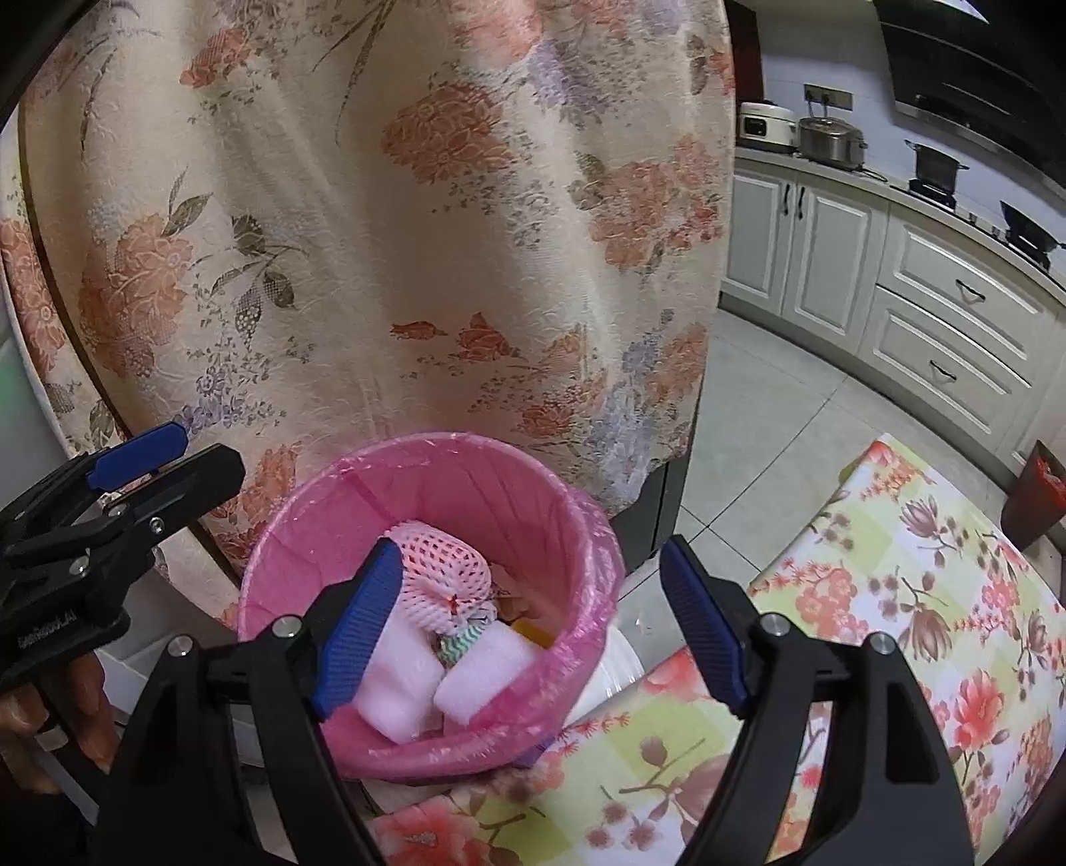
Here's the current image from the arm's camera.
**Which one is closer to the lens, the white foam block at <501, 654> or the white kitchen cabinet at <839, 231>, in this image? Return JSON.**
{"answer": "white foam block"}

